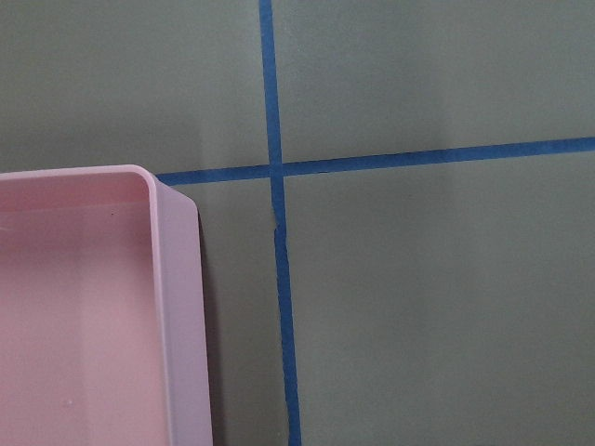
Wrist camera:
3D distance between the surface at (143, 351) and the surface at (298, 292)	13 cm
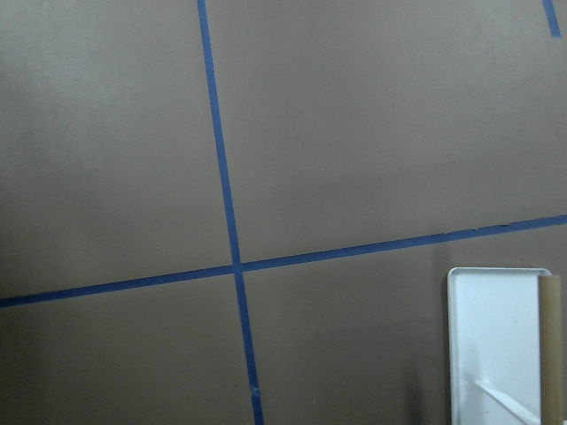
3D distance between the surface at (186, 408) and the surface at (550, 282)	38 cm
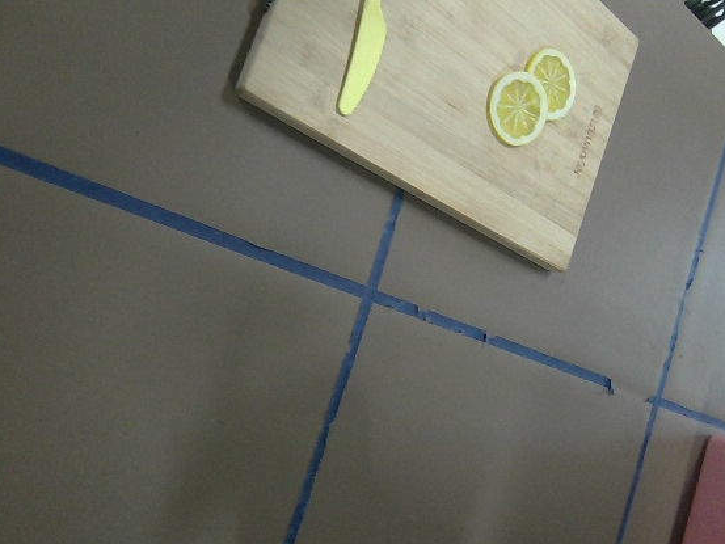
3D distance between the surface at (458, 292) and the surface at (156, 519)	28 cm
